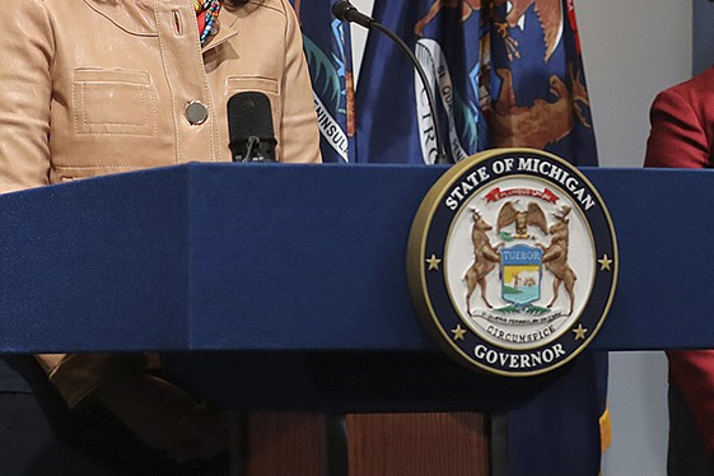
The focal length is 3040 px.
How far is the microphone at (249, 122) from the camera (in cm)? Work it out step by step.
Edges: (249, 91), (254, 161)
Physical size across the line of sight ≈ 7.3 cm
Size in pixels = sqrt((254 - 249)^2 + (161 - 91)^2) = 70 px
Depth = focal length * physical size / size in pixels = 3040 * 7.3 / 70 = 317.0 cm
